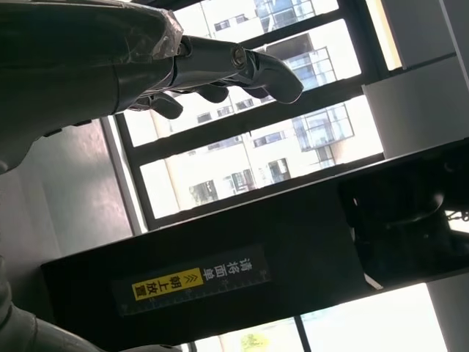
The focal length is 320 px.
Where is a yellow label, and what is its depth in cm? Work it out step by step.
Position in the image: (178, 281)
Edge pixels: (133, 293), (200, 275)
Size in pixels = sqrt((200 - 133)^2 + (293 - 275)^2) = 69 px
True size: about 8.2 cm
Distance from the camera = focal length * true size / size in pixels = 320 * 8.2 / 69 = 38.0 cm
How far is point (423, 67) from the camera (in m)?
1.57
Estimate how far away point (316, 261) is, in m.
0.34
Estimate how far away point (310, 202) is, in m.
0.34
